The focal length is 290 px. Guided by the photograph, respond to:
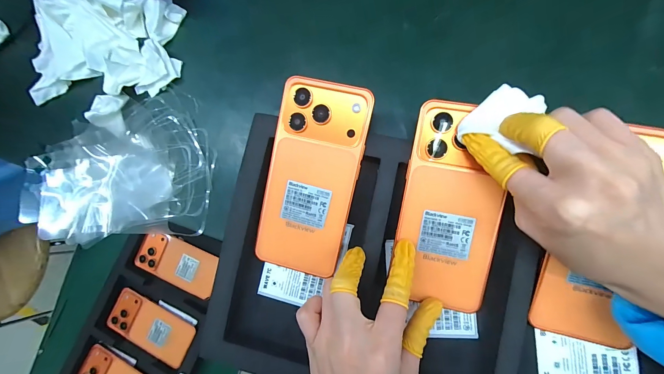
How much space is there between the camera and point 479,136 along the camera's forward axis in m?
0.20

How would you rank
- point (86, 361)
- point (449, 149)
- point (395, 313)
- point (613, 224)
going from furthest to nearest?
point (86, 361)
point (449, 149)
point (395, 313)
point (613, 224)

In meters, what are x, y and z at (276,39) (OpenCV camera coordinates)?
(-0.057, -0.152, 0.298)

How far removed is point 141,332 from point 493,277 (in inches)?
22.15

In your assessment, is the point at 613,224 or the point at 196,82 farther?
the point at 196,82

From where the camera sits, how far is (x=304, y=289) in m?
0.27

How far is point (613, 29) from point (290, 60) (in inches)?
11.51

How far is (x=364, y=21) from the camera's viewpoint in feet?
0.94

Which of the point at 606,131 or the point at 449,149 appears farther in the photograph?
the point at 449,149

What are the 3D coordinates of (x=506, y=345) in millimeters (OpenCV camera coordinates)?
(133, 121, 219)

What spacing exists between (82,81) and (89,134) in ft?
0.22

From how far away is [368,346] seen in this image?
193 millimetres

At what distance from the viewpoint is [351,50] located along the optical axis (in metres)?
0.29

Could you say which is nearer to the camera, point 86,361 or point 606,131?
point 606,131

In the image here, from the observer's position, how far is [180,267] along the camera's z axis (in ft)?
1.68

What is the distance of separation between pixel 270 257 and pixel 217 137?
0.13 metres

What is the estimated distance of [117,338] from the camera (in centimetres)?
50.9

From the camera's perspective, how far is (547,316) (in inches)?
8.90

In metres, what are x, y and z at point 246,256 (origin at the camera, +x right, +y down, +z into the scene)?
(-0.076, 0.062, 0.258)

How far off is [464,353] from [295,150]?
223 millimetres

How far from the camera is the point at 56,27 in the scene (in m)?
0.30

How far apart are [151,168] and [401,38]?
28.3cm

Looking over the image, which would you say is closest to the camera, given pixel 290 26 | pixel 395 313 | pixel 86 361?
pixel 395 313
